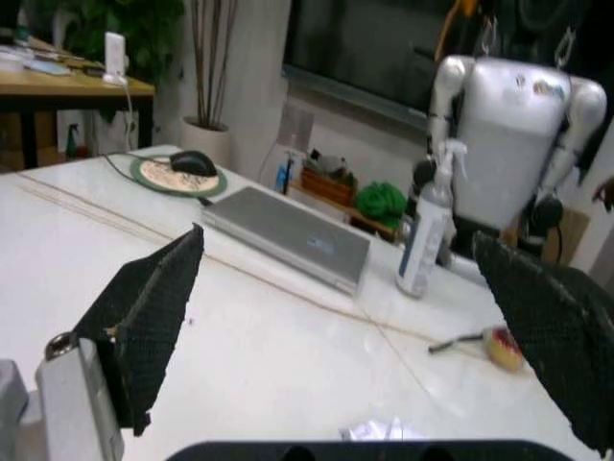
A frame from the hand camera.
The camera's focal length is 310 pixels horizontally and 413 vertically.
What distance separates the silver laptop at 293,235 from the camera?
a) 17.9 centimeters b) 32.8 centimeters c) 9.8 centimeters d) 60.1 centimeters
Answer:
d)
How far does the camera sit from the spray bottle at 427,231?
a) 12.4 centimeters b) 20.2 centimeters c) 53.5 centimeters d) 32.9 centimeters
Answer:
c)
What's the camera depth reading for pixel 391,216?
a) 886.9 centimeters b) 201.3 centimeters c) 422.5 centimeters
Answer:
b)
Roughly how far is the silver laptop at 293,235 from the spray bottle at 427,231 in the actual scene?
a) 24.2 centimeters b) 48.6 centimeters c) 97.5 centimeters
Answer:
a)
